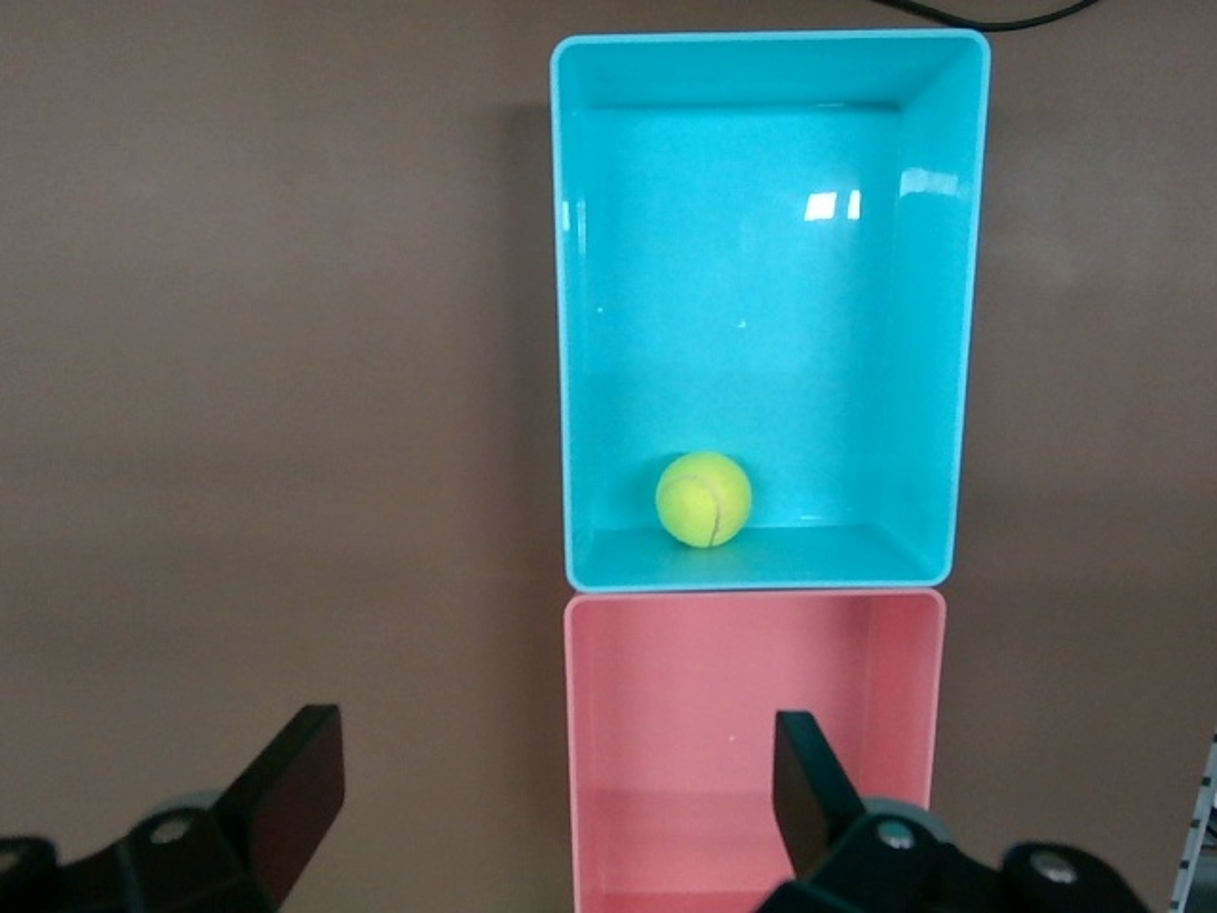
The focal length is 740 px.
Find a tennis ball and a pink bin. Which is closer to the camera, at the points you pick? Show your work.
Tennis ball: at (704, 495), depth ≈ 49.1 cm
Pink bin: at (677, 676), depth ≈ 58.2 cm
Comparison: 49.1 < 58.2
Answer: tennis ball
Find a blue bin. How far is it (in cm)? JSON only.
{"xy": [767, 191], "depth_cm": 51.1}
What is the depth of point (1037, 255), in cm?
51.7
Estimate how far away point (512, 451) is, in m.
0.546
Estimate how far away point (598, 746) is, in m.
0.592
